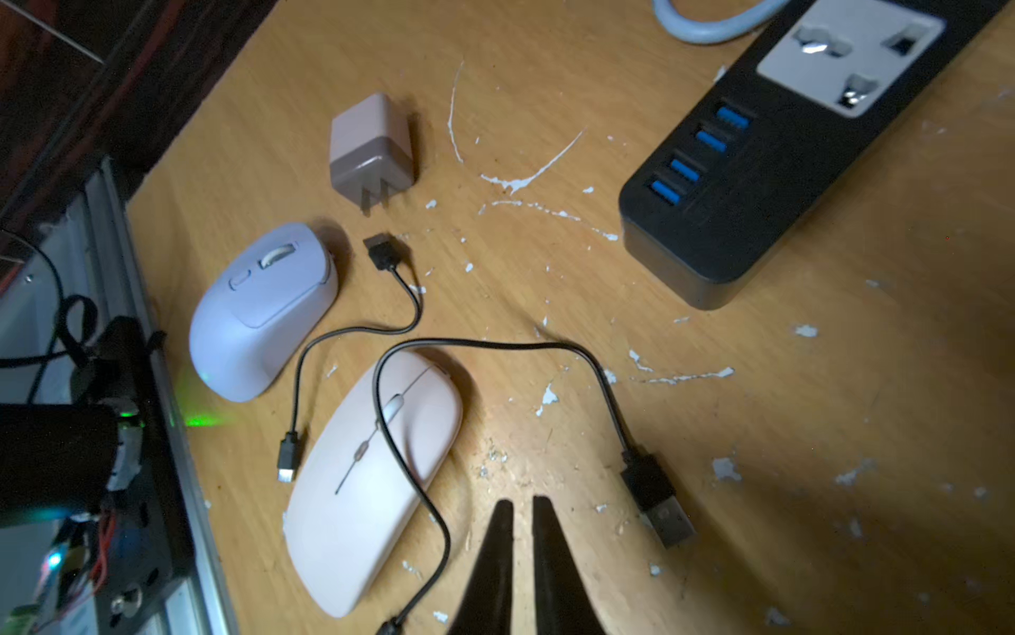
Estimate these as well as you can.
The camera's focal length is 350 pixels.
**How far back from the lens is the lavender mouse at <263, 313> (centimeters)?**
Around 18.8cm.

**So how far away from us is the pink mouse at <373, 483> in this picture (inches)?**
Around 5.7in.

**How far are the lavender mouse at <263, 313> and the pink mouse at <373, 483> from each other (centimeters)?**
Around 10.9cm.

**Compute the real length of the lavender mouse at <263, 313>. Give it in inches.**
Around 4.0in.

